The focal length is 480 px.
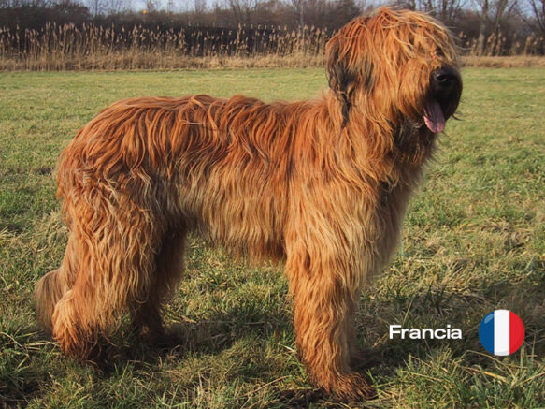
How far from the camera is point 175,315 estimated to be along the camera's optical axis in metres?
3.25

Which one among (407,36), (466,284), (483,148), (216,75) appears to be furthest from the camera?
(216,75)

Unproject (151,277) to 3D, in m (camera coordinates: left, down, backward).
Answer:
(0.67, 0.41, -2.66)

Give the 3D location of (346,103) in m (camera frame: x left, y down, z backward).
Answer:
(-0.34, -0.47, -2.23)

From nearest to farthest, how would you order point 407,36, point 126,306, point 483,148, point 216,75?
point 407,36, point 126,306, point 483,148, point 216,75

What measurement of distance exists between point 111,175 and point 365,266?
4.35ft

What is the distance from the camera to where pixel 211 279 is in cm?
364

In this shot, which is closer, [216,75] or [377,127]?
[377,127]

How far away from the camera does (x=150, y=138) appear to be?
2405 millimetres

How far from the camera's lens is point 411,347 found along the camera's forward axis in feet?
9.68

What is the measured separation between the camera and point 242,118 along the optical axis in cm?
255

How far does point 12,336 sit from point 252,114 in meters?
1.89

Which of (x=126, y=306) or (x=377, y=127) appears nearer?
(x=377, y=127)

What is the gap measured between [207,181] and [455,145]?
628 cm

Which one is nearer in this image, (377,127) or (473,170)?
(377,127)

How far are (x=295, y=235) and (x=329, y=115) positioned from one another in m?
0.62

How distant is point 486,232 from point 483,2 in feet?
119

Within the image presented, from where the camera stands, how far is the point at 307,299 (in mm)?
2442

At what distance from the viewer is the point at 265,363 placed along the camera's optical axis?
2.79 meters

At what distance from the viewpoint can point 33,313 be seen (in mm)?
3062

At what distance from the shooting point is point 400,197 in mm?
2417

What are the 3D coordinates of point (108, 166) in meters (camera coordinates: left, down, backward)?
(0.80, -0.19, -2.33)

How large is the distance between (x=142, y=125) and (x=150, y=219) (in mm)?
482
